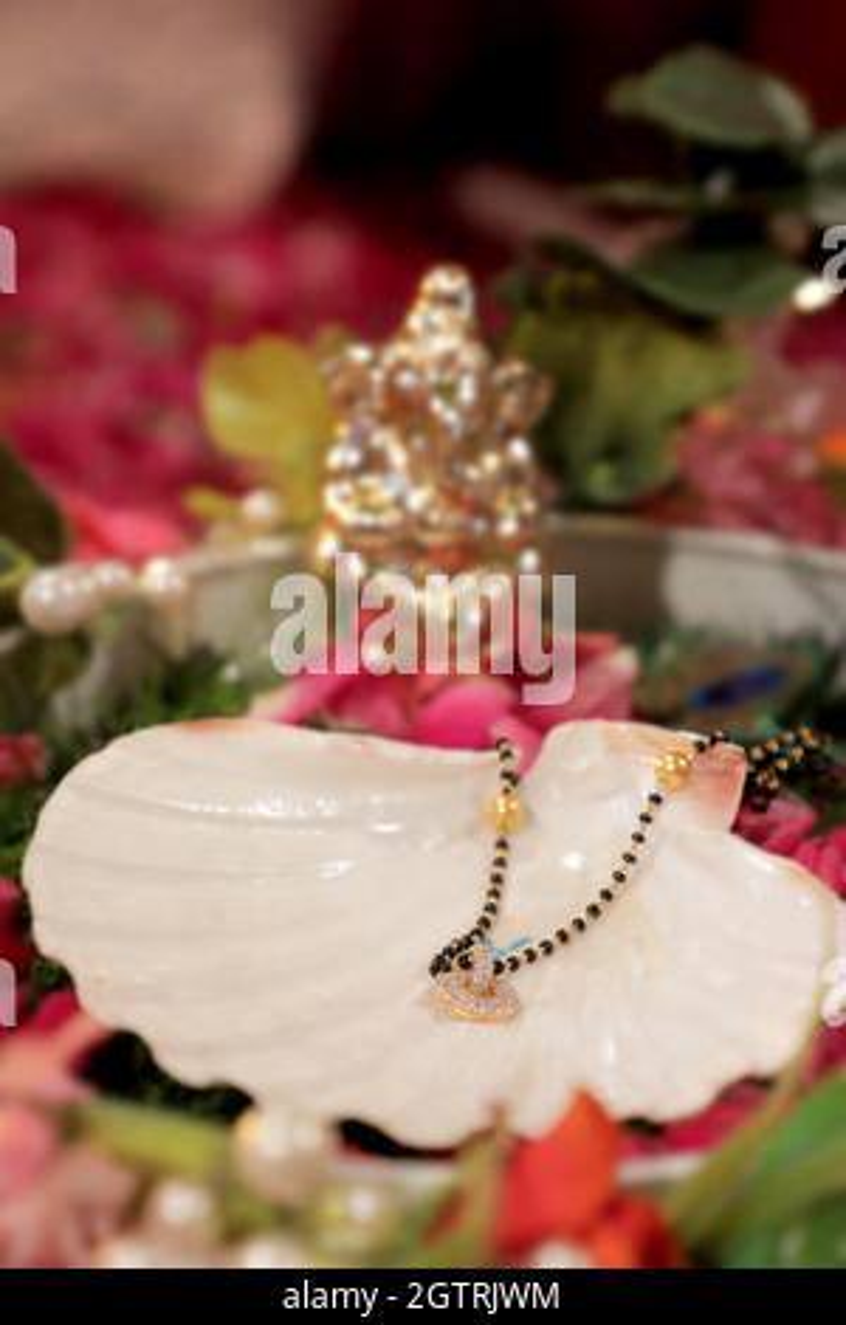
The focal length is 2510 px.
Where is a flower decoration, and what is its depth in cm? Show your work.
Pixel: (461, 700)
Opposite edges: (258, 711), (633, 689)
Size in pixels = sqrt((633 - 258)^2 + (711 - 689)^2) = 376 px
Real size ≈ 6.5 cm
Depth = focal length * real size / size in pixels = 2510 * 6.5 / 376 = 43.4 cm
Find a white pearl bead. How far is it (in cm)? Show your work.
Pixel: (280, 1151)
Opposite edges: (235, 1126), (320, 1176)
Size in pixels = sqrt((320 - 235)^2 + (1176 - 1126)^2) = 99 px
Real size ≈ 1.2 cm
Depth = focal length * real size / size in pixels = 2510 * 1.2 / 99 = 30.4 cm
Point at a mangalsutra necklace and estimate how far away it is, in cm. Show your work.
Pixel: (497, 968)
Opposite edges: (432, 988), (807, 728)
Size in pixels = sqrt((807 - 432)^2 + (988 - 728)^2) = 456 px
Real size ≈ 6.8 cm
Depth = focal length * real size / size in pixels = 2510 * 6.8 / 456 = 37.4 cm
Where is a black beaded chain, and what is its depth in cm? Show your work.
Pixel: (757, 793)
Opposite edges: (430, 965), (810, 731)
Size in pixels = sqrt((810 - 430)^2 + (965 - 731)^2) = 446 px
Real size ≈ 7.1 cm
Depth = focal length * real size / size in pixels = 2510 * 7.1 / 446 = 40.0 cm
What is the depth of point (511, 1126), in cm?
34.2
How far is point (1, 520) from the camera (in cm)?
47.5
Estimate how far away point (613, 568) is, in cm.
51.3
